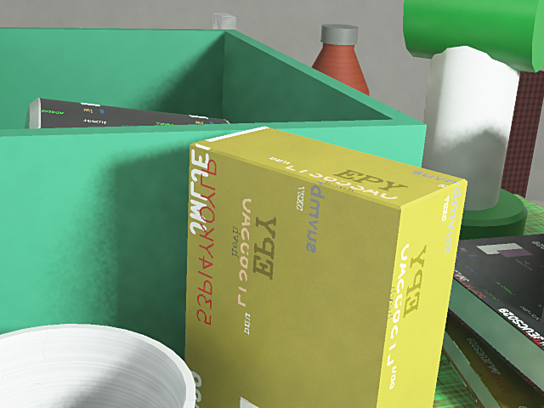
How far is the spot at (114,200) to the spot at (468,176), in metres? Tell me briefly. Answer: It comes to 0.397 m.
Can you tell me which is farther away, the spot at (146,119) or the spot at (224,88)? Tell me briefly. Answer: The spot at (224,88) sits farther back.
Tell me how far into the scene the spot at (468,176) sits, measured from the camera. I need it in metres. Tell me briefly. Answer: Close to 0.621 m.
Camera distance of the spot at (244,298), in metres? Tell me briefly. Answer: I'd say 0.256 m.
